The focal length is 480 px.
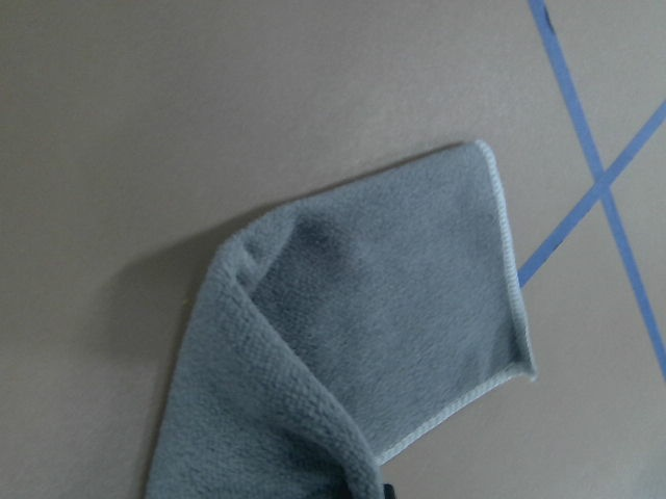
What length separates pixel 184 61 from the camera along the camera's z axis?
15.8 centimetres

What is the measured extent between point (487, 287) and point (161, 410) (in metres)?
0.16

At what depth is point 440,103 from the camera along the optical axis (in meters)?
0.21

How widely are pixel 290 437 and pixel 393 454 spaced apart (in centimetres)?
8.0

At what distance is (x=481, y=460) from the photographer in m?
0.26

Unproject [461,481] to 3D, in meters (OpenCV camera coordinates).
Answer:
(0.067, 0.121, 0.253)

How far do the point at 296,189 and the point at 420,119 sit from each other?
65mm

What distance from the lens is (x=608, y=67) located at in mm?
262

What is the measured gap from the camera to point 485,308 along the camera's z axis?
0.24 meters

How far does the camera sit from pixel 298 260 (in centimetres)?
18.6

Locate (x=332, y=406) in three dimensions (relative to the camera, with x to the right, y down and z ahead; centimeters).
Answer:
(0.0, 5.2, 16.2)

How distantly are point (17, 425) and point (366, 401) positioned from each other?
0.13m

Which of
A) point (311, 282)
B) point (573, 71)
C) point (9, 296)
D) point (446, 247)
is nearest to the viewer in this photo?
point (9, 296)

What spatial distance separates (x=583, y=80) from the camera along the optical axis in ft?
0.83

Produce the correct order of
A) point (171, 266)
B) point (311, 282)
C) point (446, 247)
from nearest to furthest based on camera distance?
point (171, 266)
point (311, 282)
point (446, 247)

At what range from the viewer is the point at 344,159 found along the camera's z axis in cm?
19.2

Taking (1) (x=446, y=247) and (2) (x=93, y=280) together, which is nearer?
(2) (x=93, y=280)

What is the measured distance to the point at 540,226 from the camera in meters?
0.25

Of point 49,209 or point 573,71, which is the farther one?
point 573,71

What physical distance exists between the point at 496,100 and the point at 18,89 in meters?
0.19

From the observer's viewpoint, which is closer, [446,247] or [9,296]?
[9,296]

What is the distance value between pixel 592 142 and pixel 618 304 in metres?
0.10

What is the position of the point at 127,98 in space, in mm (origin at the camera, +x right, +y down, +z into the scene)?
(-65, -48, 152)
